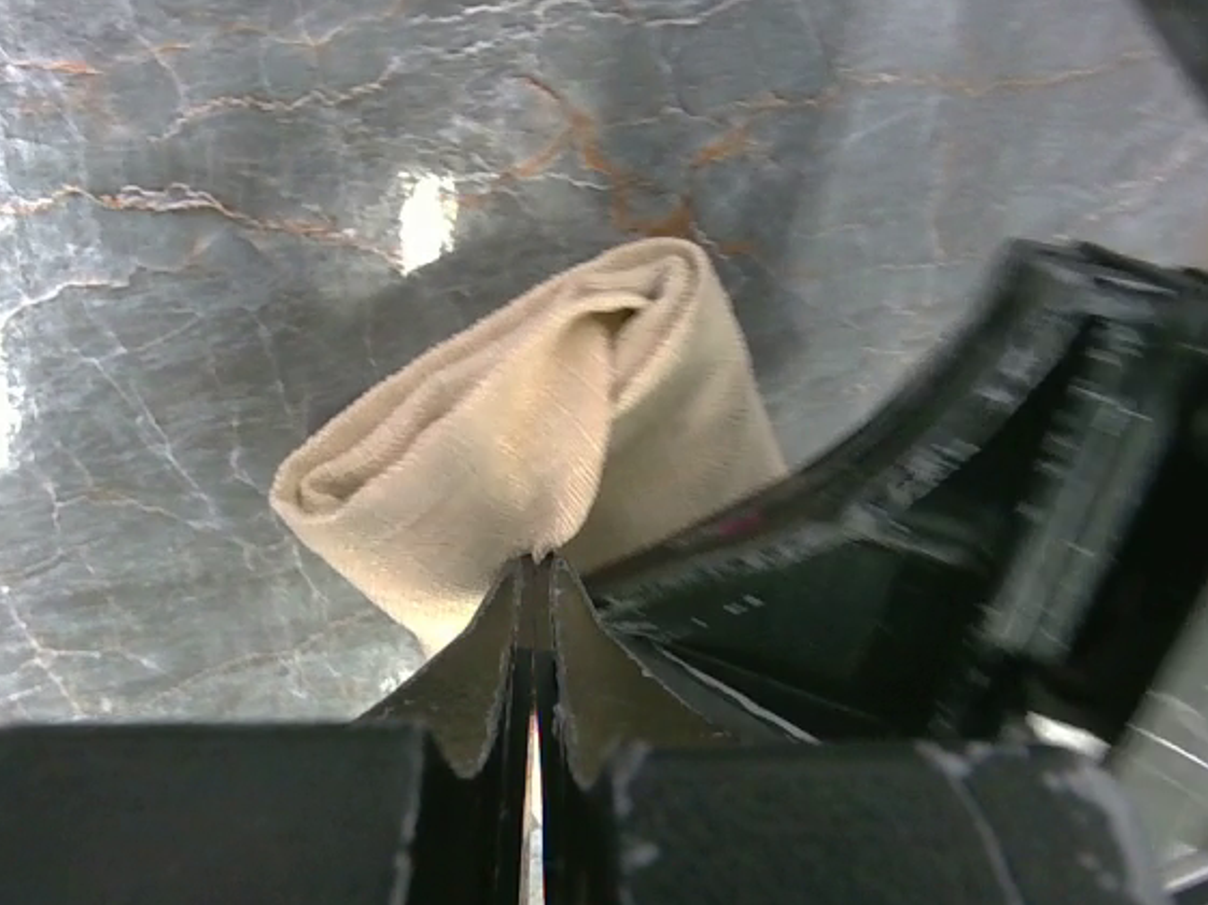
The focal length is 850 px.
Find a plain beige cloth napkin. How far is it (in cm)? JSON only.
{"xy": [588, 421], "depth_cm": 14.3}
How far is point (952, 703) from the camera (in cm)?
11.4
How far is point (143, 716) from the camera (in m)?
0.16
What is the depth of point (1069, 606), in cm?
10.3
